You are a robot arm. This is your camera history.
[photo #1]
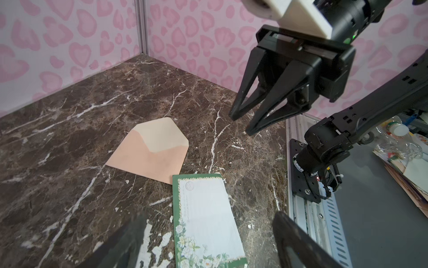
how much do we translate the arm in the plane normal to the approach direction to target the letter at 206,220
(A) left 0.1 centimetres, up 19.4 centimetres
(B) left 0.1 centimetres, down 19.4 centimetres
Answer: B
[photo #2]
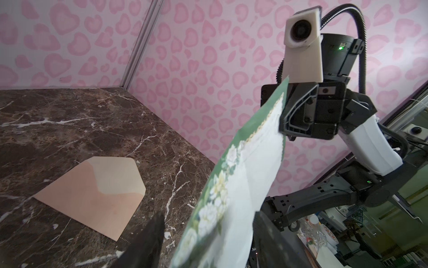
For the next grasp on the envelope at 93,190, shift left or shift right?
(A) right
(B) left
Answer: B
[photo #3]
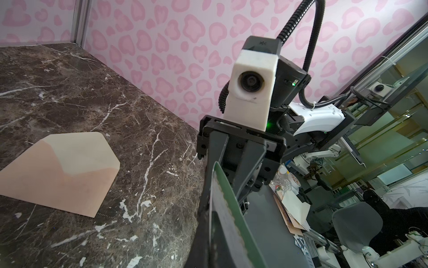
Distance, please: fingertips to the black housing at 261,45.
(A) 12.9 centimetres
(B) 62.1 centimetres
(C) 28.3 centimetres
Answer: A
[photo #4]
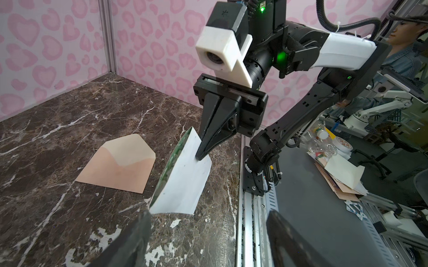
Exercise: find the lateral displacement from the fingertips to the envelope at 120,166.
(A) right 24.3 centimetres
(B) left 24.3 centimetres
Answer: B
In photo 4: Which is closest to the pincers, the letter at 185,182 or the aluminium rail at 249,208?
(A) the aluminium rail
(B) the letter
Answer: B
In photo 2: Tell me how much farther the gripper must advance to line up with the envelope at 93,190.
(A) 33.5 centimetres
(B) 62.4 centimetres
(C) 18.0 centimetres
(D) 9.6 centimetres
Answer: C
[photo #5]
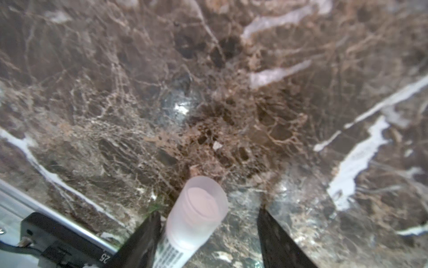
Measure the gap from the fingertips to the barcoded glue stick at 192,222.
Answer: 2.3 centimetres
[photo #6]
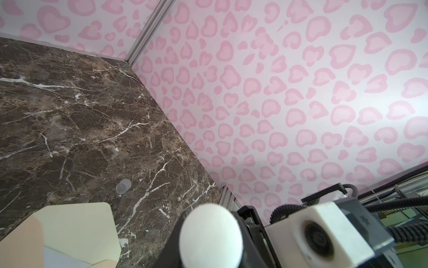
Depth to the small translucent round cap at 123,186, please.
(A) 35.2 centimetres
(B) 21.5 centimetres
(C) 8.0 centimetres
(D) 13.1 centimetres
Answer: A
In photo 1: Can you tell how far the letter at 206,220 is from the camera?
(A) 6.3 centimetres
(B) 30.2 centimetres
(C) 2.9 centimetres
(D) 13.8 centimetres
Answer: B
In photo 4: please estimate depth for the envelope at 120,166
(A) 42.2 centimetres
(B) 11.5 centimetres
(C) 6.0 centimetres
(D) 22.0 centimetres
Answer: A
